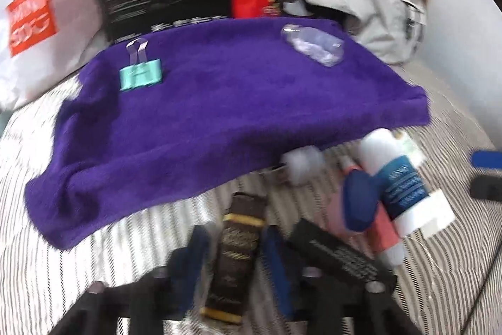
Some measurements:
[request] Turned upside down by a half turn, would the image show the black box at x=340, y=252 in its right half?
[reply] no
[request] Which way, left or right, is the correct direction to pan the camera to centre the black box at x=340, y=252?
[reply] right
